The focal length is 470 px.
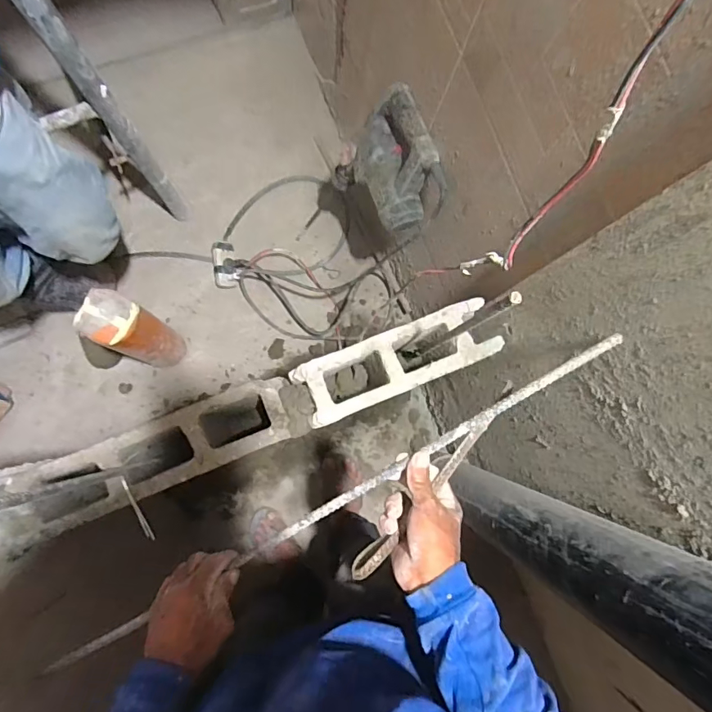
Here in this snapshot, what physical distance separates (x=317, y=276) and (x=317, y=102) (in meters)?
0.54

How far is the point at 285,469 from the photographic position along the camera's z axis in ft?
4.37

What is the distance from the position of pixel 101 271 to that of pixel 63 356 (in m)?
0.28

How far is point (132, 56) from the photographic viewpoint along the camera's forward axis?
53.33 inches

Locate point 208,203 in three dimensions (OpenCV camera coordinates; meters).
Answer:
(-0.417, -0.431, 1.326)

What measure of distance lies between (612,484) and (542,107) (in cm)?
45.3

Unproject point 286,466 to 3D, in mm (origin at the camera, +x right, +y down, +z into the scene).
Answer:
(-196, 313, 1333)

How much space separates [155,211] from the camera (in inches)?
52.00

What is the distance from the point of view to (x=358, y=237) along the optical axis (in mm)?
1375

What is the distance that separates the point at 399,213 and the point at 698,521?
2.167 feet

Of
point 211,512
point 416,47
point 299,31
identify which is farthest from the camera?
point 299,31

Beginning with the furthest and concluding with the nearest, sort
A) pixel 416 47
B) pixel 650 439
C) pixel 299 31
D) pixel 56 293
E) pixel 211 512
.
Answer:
pixel 299 31
pixel 211 512
pixel 56 293
pixel 416 47
pixel 650 439

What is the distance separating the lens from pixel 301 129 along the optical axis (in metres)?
1.41

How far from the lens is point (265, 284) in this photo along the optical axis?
4.297 ft

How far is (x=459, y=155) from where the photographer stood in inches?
29.62

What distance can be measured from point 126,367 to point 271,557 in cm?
64.7

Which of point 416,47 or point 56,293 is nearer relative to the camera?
point 416,47

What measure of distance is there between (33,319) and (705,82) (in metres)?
1.52

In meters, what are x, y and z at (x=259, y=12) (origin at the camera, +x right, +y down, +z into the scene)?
(-0.288, -1.020, 1.394)

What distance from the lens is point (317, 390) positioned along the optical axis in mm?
677

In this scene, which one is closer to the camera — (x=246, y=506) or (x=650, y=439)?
(x=650, y=439)

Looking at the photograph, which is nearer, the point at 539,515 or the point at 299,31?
the point at 539,515

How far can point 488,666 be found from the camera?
0.38 meters
